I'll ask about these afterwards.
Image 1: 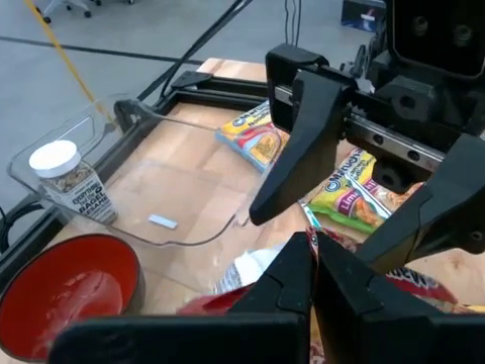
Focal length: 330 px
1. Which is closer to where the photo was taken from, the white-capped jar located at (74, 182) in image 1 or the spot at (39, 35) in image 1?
the white-capped jar located at (74, 182) in image 1
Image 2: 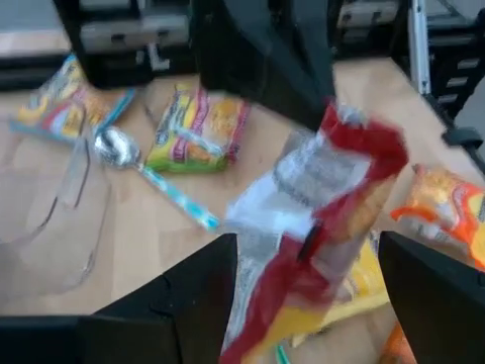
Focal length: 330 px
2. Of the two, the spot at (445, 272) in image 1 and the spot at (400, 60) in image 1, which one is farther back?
the spot at (445, 272) in image 1
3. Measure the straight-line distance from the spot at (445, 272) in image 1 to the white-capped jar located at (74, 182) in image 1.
about 16 inches
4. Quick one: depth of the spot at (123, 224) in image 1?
about 17 inches
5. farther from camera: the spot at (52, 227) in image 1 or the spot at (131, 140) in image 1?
the spot at (131, 140) in image 1
